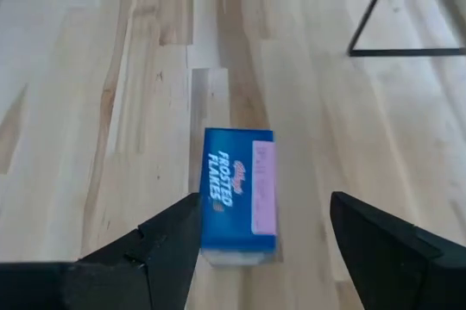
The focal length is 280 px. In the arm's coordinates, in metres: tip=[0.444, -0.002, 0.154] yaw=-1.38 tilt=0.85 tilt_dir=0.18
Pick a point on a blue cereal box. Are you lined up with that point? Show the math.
Blue cereal box: at (236, 182)
Where the gripper would land, going straight down: (262, 227)
Error right in the picture ≈ -0.014 m
Error up in the picture ≈ 0.025 m
Picture right, in the arm's axes = (cos(yaw), sin(yaw)) = (cos(-1.38), sin(-1.38)) = (0.190, -0.982)
Picture up, in the arm's axes = (-sin(yaw), cos(yaw)) = (0.982, 0.190)
Move = error right * picture right + error up * picture up = -0.014 * (0.190, -0.982) + 0.025 * (0.982, 0.190) = (0.022, 0.018) m
Target = tip + move = (0.444, -0.002) + (0.022, 0.018) = (0.466, 0.016) m
Length of the move = sqrt(0.022^2 + 0.018^2) = 0.028 m
Lined up (within 0.02 m)? 0.028 >= 0.02, so no
